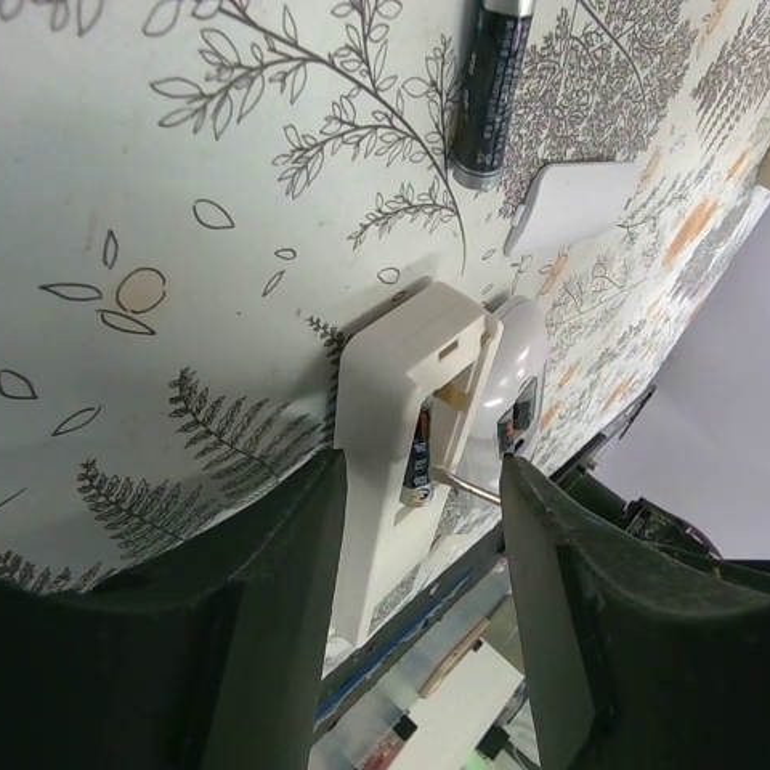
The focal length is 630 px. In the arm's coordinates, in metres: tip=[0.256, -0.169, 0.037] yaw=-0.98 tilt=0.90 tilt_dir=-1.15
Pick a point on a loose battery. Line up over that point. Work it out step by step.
Loose battery: pixel (490, 89)
Going straight down, the gripper lands at: (410, 457)
Error right in the picture ≈ 0.036 m
Error up in the picture ≈ 0.072 m
Picture right, in the arm's axes = (cos(yaw), sin(yaw)) = (cos(-0.98), sin(-0.98)) = (0.557, -0.830)
Picture up, in the arm's axes = (-sin(yaw), cos(yaw)) = (0.830, 0.557)
Move = error right · picture right + error up · picture up = 0.036 · (0.557, -0.830) + 0.072 · (0.830, 0.557) = (0.080, 0.010) m
New position = tip + move = (0.256, -0.169) + (0.080, 0.010) = (0.336, -0.159) m
Distance to move = √(0.080² + 0.010²) = 0.081 m
Already lined up (within 0.02 m)? 0.081 ≥ 0.02, so no
